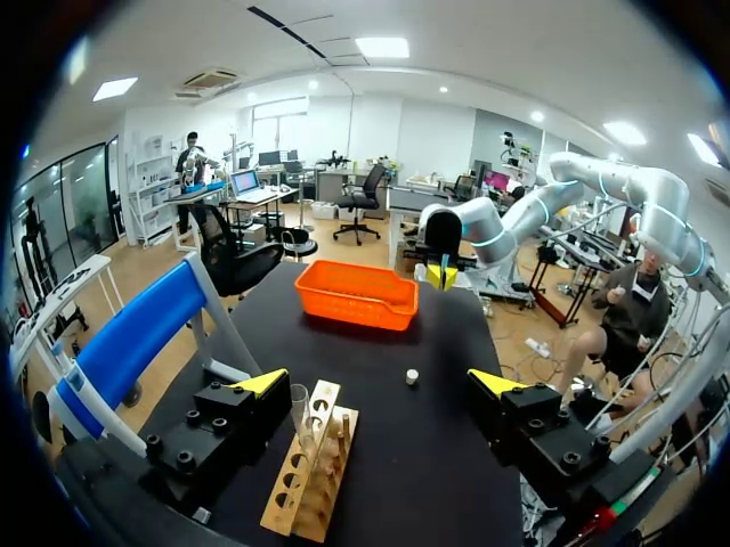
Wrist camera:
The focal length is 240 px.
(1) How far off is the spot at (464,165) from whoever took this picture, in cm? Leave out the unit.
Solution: 447.1
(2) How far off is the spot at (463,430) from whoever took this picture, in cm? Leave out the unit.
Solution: 36.2
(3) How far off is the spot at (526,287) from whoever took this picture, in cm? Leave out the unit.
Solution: 217.7
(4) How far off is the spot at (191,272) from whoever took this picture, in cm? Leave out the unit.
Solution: 25.8
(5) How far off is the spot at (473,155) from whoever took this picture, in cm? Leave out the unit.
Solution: 432.4
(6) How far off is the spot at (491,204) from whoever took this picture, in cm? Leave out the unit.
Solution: 51.5
